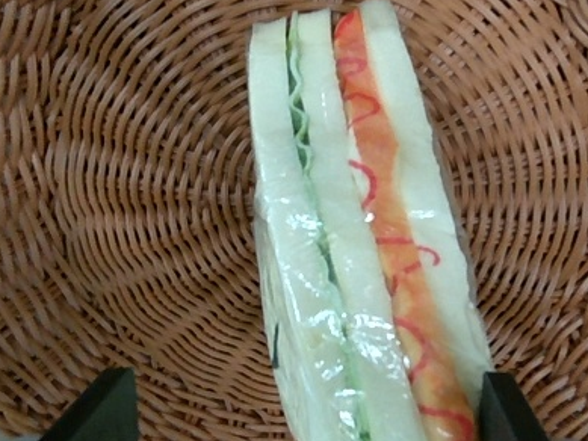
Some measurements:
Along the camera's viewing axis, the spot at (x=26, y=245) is 0.250 m out.
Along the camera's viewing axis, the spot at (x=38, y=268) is 0.253 m out.
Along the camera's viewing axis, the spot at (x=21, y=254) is 0.246 m out.
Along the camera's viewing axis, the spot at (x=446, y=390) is 0.147 m out.
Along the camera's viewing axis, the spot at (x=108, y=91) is 0.228 m out.
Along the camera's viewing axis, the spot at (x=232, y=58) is 0.216 m out.
